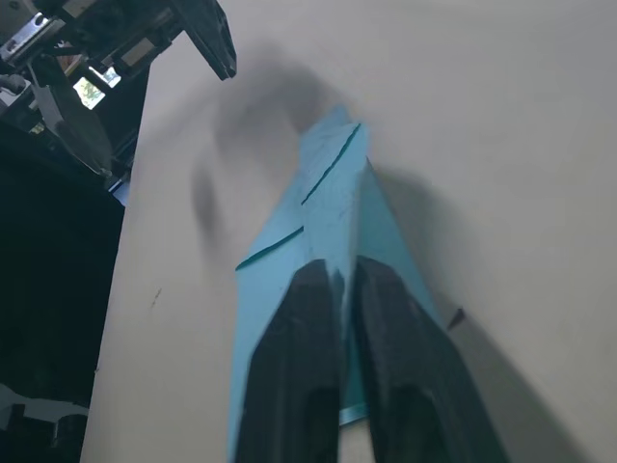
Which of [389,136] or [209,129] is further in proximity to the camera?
[209,129]

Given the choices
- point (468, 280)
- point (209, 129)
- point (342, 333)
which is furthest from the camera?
point (209, 129)

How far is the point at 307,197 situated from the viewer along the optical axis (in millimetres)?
129

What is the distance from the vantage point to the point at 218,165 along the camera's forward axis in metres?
0.234

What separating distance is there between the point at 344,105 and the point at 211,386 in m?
0.143

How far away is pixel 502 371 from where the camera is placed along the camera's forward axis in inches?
3.71

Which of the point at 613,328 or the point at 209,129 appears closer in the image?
the point at 613,328

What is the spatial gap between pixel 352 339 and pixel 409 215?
7.1cm

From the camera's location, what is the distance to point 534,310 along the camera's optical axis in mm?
97

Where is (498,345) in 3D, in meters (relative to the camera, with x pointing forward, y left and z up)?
(0.098, -0.050, -0.030)

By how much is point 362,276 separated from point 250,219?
0.116 metres

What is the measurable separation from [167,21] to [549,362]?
8.05 inches

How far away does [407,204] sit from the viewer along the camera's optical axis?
13.5 cm

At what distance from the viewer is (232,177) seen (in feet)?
0.712

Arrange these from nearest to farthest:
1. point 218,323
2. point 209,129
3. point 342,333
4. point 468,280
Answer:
point 342,333 < point 468,280 < point 218,323 < point 209,129

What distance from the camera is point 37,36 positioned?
0.570 feet

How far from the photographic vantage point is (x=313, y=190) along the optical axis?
127mm

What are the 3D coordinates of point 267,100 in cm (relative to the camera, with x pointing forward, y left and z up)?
(24.0, 2.6, 8.2)

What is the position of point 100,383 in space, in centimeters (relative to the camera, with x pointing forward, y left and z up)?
(19.1, 10.6, -7.9)

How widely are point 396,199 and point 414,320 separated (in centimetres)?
7.8

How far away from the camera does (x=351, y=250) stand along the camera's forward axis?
98 millimetres

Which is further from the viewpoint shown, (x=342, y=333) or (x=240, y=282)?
(x=240, y=282)

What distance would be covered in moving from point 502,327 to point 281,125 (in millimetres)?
159
